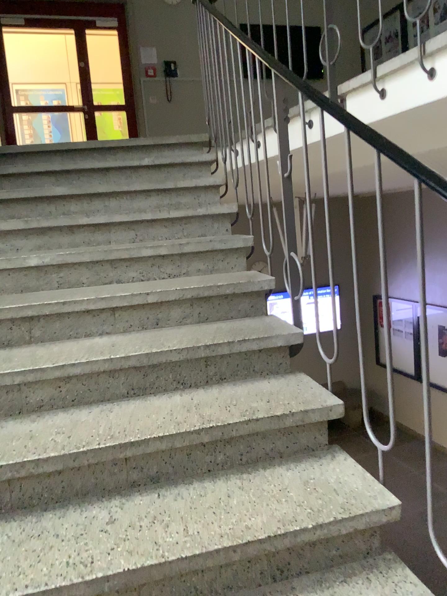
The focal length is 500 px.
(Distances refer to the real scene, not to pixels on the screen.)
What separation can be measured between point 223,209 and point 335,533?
1.71 metres

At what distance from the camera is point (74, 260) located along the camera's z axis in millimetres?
2223

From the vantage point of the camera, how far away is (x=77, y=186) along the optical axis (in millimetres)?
2824

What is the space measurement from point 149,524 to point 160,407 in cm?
40

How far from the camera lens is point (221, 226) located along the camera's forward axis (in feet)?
8.23

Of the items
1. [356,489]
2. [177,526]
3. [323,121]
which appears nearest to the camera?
[177,526]

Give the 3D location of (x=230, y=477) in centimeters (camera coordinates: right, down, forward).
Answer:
(2, 53, 141)

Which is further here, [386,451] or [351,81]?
[351,81]

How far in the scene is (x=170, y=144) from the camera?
3.19 meters

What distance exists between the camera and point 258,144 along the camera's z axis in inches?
80.1

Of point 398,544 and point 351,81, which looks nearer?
point 398,544

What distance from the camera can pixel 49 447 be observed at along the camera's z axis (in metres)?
1.35

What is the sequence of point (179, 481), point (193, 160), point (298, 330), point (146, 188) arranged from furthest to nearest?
point (193, 160) → point (146, 188) → point (298, 330) → point (179, 481)

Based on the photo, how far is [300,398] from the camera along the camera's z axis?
5.10 ft

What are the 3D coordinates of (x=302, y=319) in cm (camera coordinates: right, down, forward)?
(28, 10, 175)

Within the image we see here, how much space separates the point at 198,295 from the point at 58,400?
2.16 ft

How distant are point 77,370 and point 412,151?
1.80 meters

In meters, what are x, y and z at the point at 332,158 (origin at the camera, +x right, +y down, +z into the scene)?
(0.59, -0.71, 2.64)

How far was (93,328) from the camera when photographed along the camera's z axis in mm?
1915

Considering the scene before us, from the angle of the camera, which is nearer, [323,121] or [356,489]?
[356,489]

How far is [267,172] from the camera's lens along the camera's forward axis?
81.7 inches

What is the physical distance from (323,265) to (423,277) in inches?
26.5

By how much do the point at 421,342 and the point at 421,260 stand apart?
18 cm
